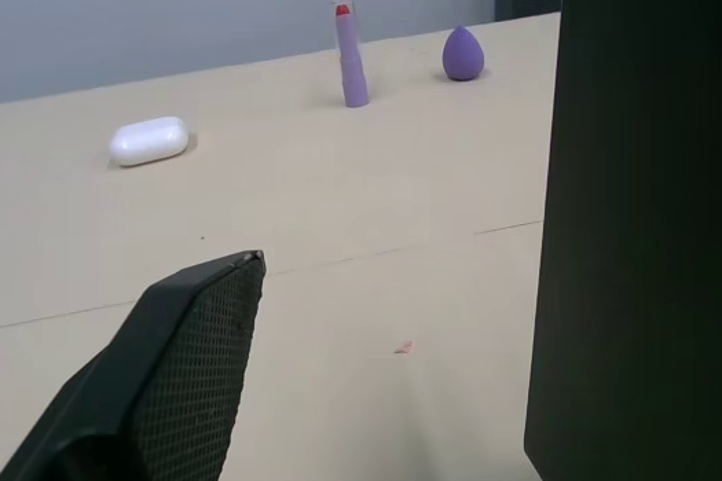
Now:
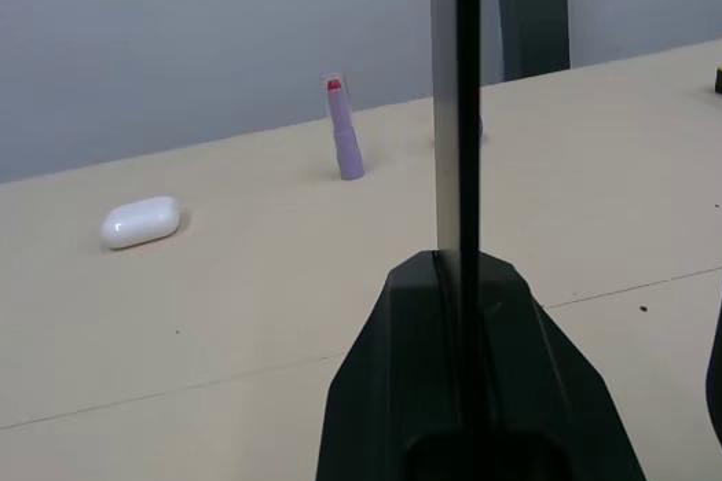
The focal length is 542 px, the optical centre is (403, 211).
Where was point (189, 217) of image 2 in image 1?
[196, 139]
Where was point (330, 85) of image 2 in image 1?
[339, 11]
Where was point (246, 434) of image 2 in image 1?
[283, 324]
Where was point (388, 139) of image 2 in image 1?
[390, 71]
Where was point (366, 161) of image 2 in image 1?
[370, 91]
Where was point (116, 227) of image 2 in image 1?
[124, 145]
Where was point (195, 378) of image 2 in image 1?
hidden
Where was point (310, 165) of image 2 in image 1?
[313, 94]
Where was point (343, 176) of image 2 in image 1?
[348, 104]
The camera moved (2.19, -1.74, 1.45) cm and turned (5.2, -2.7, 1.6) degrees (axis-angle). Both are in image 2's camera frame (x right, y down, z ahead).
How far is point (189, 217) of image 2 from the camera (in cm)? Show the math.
In image 1: (196, 139)
Lens distortion: small
With the camera's turn undone = (196, 139) rotated by (-5.2, 2.7, -1.6) degrees = (225, 195)
Parallax in x = 225 - 189 = 36 px
Pixels from centre = 225 - 403 = -178 px
Depth = (focal length × move right - pixels from centre × move ahead) / parallax = (542 × 2.19 - (-178) × 1.45) / 36 = (1186.98 - (-258.1)) / 36 = 1445.08 / 36 = 40.1 cm
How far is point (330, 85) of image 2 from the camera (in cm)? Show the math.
In image 1: (339, 11)
Lens distortion: small
With the camera's turn undone = (339, 11) rotated by (-5.2, 2.7, -1.6) degrees = (362, 67)
Parallax in x = 362 - 330 = 32 px
Pixels from centre = 362 - 403 = -41 px
Depth = (focal length × move right - pixels from centre × move ahead) / parallax = (542 × 2.19 - (-41) × 1.45) / 32 = (1186.98 - (-59.45)) / 32 = 1246.43 / 32 = 39.0 cm
